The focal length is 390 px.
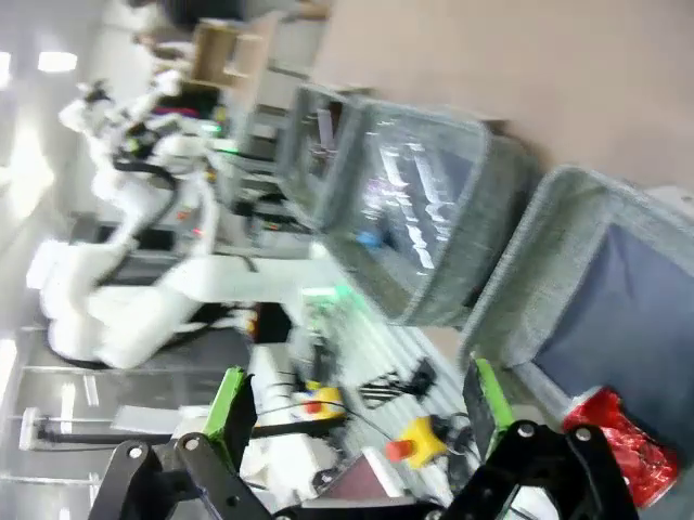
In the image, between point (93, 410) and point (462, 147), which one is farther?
point (93, 410)

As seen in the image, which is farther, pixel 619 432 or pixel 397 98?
pixel 397 98

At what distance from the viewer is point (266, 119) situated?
2.359 m

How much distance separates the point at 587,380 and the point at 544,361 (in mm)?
51

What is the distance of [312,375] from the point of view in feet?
3.543

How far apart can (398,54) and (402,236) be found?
1.070 feet

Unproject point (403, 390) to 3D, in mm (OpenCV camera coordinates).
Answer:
(108, 232, 718)

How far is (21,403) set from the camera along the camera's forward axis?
7.135 feet

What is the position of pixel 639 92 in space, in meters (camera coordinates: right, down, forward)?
(0.271, -0.163, 0.267)

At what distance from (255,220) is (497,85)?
7.222 feet

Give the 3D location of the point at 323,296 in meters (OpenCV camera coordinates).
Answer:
(-0.058, 0.071, 0.994)

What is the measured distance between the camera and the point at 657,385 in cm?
24.5

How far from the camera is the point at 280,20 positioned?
1.858 metres

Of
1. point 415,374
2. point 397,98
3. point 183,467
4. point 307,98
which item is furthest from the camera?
point 307,98

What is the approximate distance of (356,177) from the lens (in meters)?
0.602

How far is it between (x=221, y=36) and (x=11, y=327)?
9.262 ft

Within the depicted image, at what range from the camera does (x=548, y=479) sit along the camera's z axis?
8.6 cm

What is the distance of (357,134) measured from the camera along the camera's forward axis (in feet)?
1.856

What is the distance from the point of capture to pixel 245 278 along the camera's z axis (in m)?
0.931

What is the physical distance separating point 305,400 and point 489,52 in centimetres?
91.4

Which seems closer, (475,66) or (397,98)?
(475,66)

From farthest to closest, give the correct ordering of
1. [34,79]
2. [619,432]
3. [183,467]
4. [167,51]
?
1. [167,51]
2. [34,79]
3. [619,432]
4. [183,467]

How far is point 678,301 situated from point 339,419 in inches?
31.25
